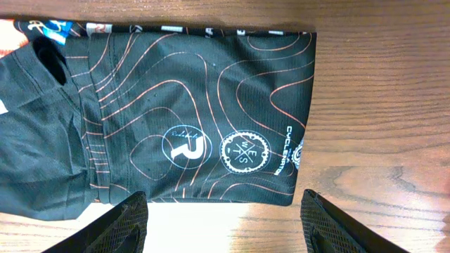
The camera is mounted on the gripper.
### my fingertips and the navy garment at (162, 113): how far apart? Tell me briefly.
The fingertips are 121 millimeters from the navy garment.

